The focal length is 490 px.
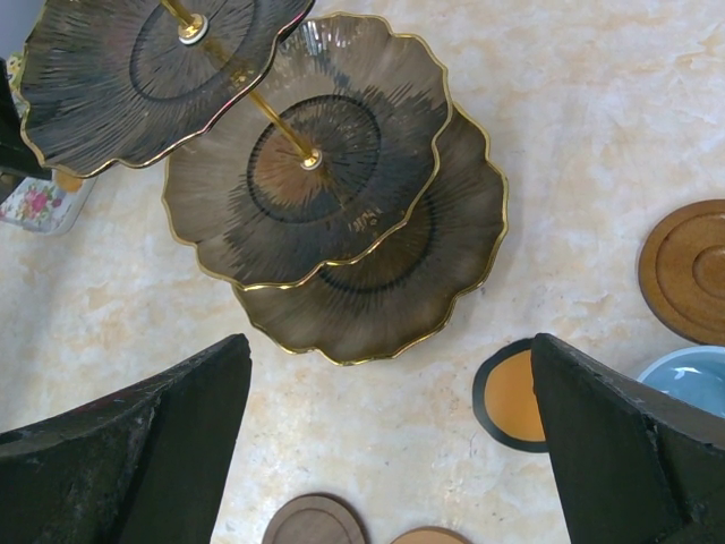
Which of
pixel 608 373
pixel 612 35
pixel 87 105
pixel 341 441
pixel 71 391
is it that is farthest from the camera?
pixel 71 391

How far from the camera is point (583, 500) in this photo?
104 millimetres

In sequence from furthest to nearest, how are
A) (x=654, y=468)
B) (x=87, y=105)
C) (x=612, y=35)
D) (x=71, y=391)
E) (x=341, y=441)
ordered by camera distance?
1. (x=71, y=391)
2. (x=612, y=35)
3. (x=341, y=441)
4. (x=87, y=105)
5. (x=654, y=468)

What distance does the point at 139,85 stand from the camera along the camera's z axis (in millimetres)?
242

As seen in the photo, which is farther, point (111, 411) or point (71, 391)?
point (71, 391)

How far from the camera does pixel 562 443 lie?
118mm

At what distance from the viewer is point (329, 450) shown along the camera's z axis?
0.394 meters

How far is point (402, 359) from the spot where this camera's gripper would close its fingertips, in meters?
0.253

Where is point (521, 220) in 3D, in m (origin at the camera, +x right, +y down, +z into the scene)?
(0.132, -0.043, 0.397)

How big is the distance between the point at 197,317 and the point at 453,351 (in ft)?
0.826

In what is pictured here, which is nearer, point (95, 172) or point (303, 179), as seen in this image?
point (95, 172)

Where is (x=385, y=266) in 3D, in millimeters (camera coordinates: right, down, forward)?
(21, -4, 416)

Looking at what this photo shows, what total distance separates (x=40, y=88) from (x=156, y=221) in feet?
1.010

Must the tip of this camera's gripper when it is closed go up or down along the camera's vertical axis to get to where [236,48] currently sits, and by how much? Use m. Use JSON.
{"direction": "up", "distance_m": 0.119}

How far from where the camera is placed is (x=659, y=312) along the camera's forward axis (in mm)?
331

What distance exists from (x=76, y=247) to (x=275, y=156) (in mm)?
348

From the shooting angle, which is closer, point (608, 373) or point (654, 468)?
point (654, 468)

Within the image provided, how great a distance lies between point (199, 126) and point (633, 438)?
0.588 ft

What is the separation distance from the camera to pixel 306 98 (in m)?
0.354

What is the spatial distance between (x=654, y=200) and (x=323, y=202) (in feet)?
0.840

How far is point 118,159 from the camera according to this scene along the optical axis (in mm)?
200

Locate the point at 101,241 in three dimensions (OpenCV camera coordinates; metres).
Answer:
(-0.287, -0.033, 0.566)

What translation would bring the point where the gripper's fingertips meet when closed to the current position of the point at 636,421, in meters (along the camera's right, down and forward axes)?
(0.039, 0.005, -0.067)

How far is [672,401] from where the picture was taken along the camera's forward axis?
9.0cm

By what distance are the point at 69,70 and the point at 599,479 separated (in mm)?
286

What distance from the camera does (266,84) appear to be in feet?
1.200

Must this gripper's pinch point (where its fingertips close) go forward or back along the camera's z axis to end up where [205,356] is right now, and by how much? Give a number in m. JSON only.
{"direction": "back", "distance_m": 0.026}
